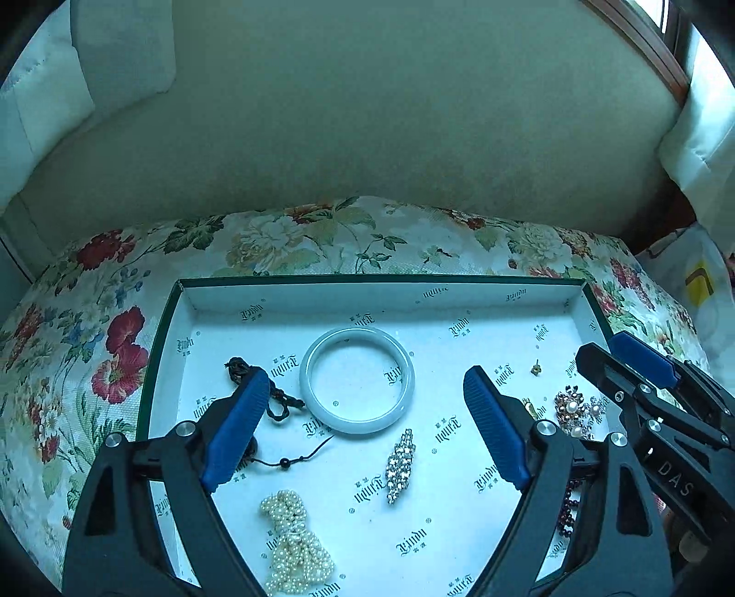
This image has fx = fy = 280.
In this image, the depth of the plain pale backrest at pixel 368,138 is roughly 0.269 meters.
In this image, the depth of point 400,150 is roughly 0.286 meters.
In this image, the depth of point 497,200 is roughly 0.355 meters.
In this image, the depth of the shallow box tray at pixel 368,294 is roughly 0.187 meters.
In this image, the depth of point 313,486 is roughly 0.130 meters.
